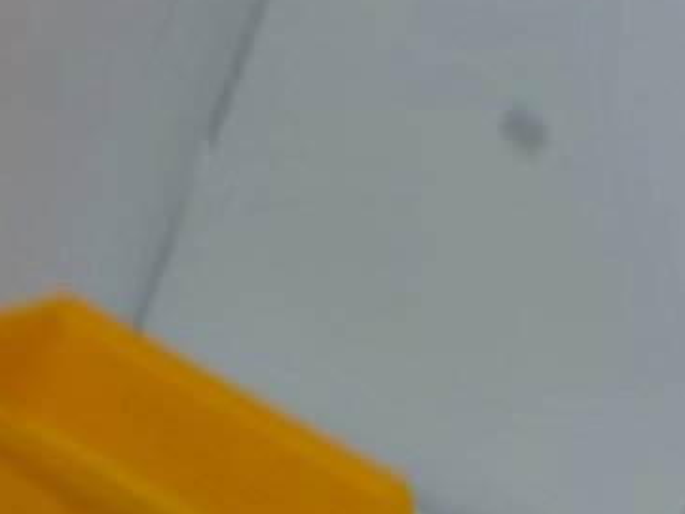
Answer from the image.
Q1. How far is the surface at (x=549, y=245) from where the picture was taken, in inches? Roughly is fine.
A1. 31 inches

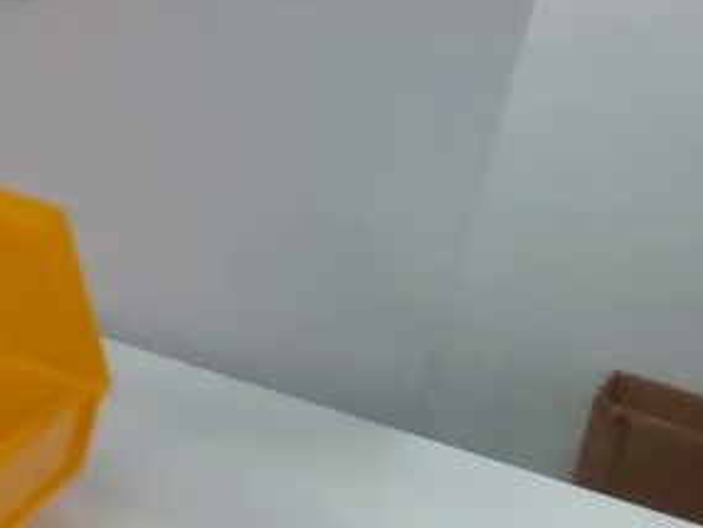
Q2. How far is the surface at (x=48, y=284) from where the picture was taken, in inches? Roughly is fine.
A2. 22 inches

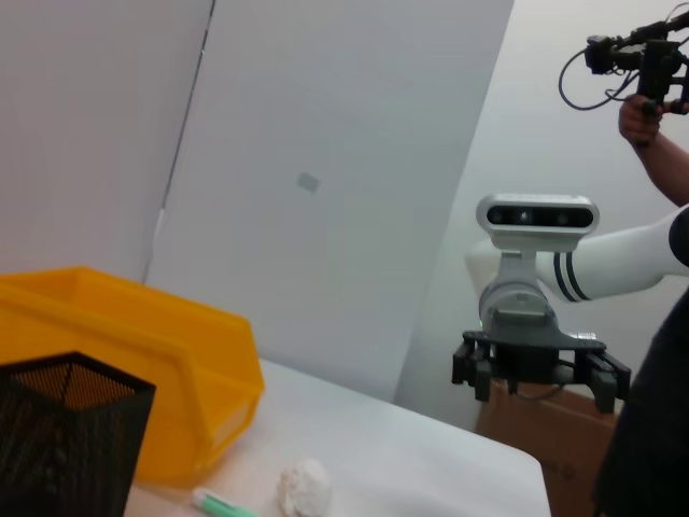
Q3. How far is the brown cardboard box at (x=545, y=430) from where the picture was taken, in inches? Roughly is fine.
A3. 97 inches

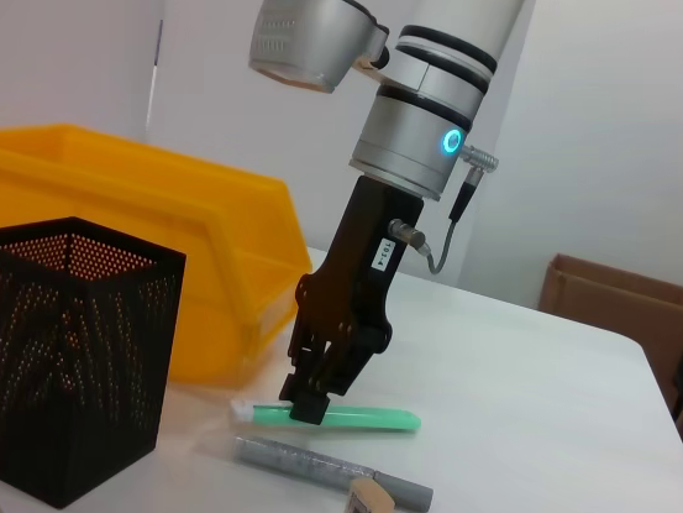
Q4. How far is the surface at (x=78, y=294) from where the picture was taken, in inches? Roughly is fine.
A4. 12 inches

